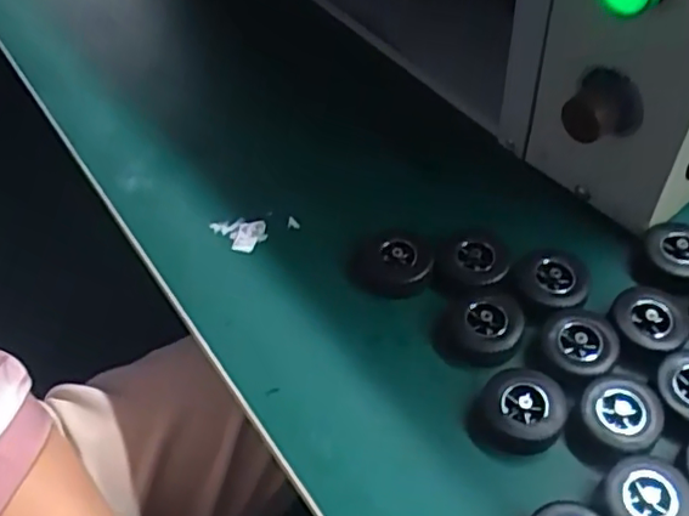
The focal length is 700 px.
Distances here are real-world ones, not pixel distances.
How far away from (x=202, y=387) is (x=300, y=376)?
0.17 m

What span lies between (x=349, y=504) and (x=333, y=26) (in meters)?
0.36

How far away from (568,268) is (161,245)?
8.71 inches

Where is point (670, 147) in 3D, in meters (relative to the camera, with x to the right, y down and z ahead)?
(0.157, -0.053, 0.330)

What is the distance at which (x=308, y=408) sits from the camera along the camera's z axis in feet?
1.07

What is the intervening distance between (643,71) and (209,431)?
1.182 feet

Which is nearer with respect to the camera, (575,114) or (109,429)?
(575,114)

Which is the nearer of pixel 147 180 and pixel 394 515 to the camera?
pixel 394 515

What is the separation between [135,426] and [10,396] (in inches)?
4.38

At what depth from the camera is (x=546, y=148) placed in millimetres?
387

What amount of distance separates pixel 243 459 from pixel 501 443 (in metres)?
0.24

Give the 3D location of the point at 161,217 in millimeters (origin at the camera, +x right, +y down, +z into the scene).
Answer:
(-105, -23, 407)

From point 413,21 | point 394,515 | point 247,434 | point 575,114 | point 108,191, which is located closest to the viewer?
point 394,515

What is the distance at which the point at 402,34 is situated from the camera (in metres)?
0.58

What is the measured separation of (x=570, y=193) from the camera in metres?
0.40

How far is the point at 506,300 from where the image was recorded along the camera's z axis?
342 mm

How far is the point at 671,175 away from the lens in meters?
0.34

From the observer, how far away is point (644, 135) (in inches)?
13.22

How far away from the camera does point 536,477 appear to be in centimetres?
30.2

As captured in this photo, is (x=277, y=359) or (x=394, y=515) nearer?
(x=394, y=515)

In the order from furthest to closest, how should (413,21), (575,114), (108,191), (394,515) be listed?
(413,21), (108,191), (575,114), (394,515)

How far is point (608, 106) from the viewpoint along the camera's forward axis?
0.33 meters

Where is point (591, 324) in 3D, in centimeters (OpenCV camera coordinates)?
(12.0, 3.3, 33.2)
